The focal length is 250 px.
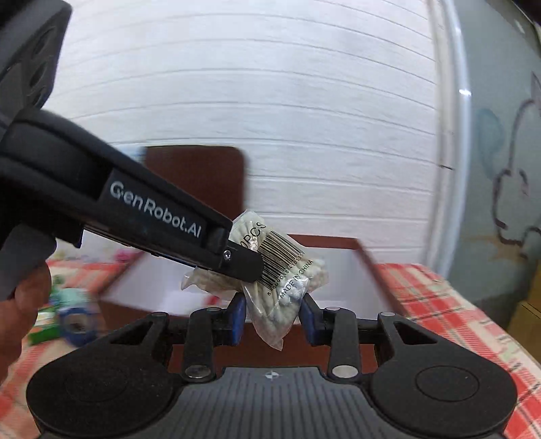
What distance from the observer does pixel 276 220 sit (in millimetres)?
525

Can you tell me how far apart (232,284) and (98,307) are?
0.500 feet

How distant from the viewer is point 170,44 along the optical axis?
1.247 feet

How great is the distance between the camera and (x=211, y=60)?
0.408m

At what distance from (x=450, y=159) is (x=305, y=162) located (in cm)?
39.4

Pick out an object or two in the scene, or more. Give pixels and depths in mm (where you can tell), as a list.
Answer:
- blue tape roll (76, 324): 237 mm
- green pack (44, 324)

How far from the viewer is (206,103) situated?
0.436 metres

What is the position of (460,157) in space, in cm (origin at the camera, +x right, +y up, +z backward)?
(48.1, 20.6, -49.1)

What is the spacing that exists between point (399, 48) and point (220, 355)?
703 millimetres

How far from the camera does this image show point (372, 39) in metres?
0.417

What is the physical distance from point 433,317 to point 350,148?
1.222 ft

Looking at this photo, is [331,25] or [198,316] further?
[331,25]

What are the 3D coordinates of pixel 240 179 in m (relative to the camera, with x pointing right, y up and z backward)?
(-0.065, 0.110, -0.469)

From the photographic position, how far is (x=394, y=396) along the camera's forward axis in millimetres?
44

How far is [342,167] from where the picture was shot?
0.507 meters

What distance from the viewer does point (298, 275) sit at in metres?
0.137

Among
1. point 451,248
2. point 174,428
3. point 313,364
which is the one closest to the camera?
point 174,428
